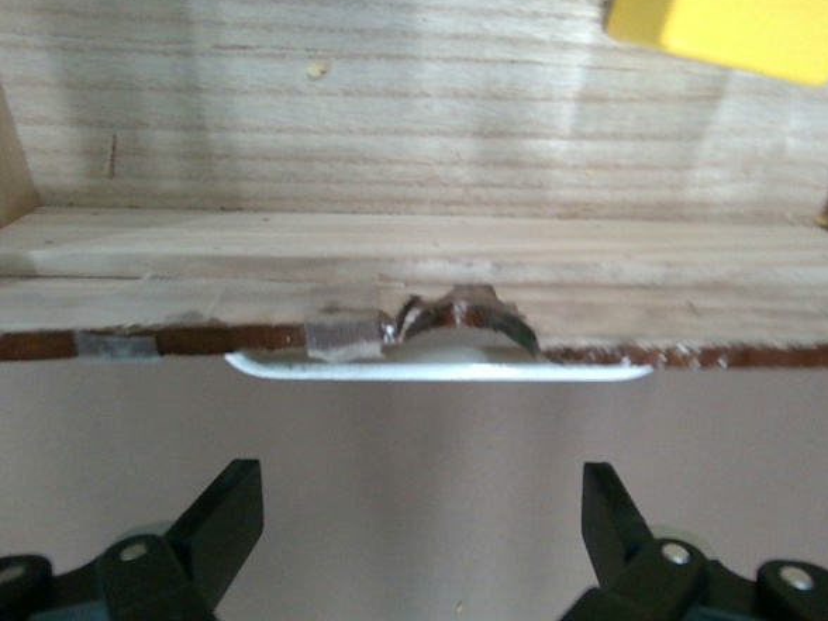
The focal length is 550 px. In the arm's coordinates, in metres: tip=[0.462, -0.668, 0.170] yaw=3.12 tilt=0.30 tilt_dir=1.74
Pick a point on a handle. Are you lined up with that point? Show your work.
Handle: at (438, 366)
Going straight down, the gripper lands at: (419, 368)
Error right in the picture ≈ 0.006 m
Error up in the picture ≈ 0.027 m
Picture right, in the arm's axes = (cos(yaw), sin(yaw)) = (cos(3.12), sin(3.12)) = (-1.000, 0.022)
Picture up, in the arm's axes = (-sin(yaw), cos(yaw)) = (-0.022, -1.000)
Move = error right * picture right + error up * picture up = 0.006 * (-1.000, 0.022) + 0.027 * (-0.022, -1.000) = (-0.007, -0.027) m
Target = tip + move = (0.462, -0.668) + (-0.007, -0.027) = (0.455, -0.695) m
Distance to move = sqrt((-0.007)^2 + (-0.027)^2) = 0.028 m
Lined up (within 0.02 m)? 0.028 >= 0.02, so no
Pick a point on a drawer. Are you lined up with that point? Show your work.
Drawer: at (423, 248)
Going straight down, the gripper lands at: (419, 368)
Error right in the picture ≈ 0.004 m
Error up in the picture ≈ 0.063 m
Picture right, in the arm's axes = (cos(yaw), sin(yaw)) = (cos(3.12), sin(3.12)) = (-1.000, 0.022)
Picture up, in the arm's axes = (-sin(yaw), cos(yaw)) = (-0.022, -1.000)
Move = error right * picture right + error up * picture up = 0.004 * (-1.000, 0.022) + 0.063 * (-0.022, -1.000) = (-0.005, -0.063) m
Target = tip + move = (0.462, -0.668) + (-0.005, -0.063) = (0.457, -0.731) m
Distance to move = sqrt((-0.005)^2 + (-0.063)^2) = 0.063 m
Lined up (within 0.02 m)? 0.063 >= 0.02, so no
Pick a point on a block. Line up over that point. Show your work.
Block: at (745, 9)
Going straight down, the gripper lands at: (419, 368)
Error right in the picture ≈ 0.088 m
Error up in the picture ≈ 0.132 m
Picture right, in the arm's axes = (cos(yaw), sin(yaw)) = (cos(3.12), sin(3.12)) = (-1.000, 0.022)
Picture up, in the arm's axes = (-sin(yaw), cos(yaw)) = (-0.022, -1.000)
Move = error right * picture right + error up * picture up = 0.088 * (-1.000, 0.022) + 0.132 * (-0.022, -1.000) = (-0.091, -0.130) m
Target = tip + move = (0.462, -0.668) + (-0.091, -0.130) = (0.371, -0.798) m
Distance to move = sqrt((-0.091)^2 + (-0.130)^2) = 0.159 m
Lined up to begin with (within 0.02 m)? 0.159 >= 0.02, so no
